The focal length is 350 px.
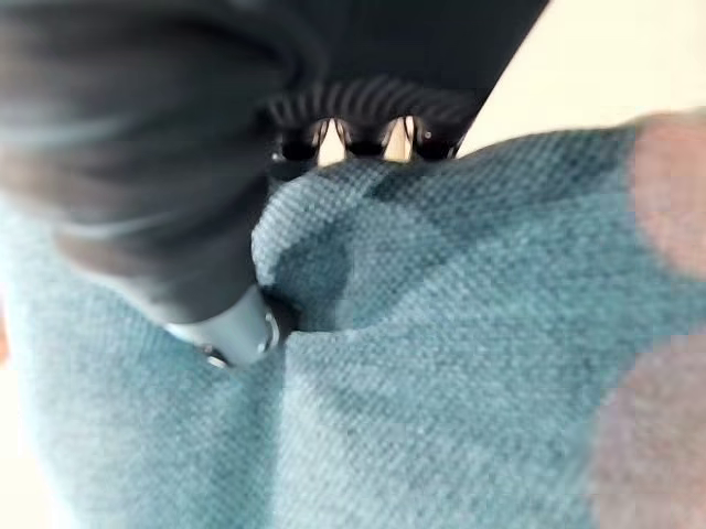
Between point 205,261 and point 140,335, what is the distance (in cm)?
4.8

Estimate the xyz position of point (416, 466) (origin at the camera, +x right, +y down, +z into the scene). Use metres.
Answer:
(0.019, 0.044, 0.083)

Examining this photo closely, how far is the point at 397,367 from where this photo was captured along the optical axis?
87 mm

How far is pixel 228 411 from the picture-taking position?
0.329 feet

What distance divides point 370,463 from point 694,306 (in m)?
0.075

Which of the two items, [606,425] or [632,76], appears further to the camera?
[632,76]

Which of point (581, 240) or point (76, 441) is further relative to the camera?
point (76, 441)

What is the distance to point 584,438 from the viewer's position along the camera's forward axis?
2.84 inches

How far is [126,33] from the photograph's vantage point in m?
0.037

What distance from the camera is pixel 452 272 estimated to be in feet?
0.267

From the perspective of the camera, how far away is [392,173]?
0.290ft

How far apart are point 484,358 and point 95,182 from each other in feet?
0.263

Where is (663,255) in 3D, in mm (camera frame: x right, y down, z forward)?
(63, -5, 67)

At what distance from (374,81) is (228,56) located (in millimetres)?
27

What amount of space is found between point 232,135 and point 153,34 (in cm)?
1.5

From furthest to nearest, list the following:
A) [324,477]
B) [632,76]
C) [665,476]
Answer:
[632,76] → [324,477] → [665,476]

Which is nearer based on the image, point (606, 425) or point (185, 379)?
point (606, 425)

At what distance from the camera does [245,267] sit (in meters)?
0.074

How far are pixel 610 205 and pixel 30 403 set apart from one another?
156mm

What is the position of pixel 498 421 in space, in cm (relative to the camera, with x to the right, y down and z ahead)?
(3.6, 3.2, 7.9)

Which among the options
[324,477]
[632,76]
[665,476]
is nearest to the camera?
[665,476]

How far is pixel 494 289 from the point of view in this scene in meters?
0.078

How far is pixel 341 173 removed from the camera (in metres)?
0.093
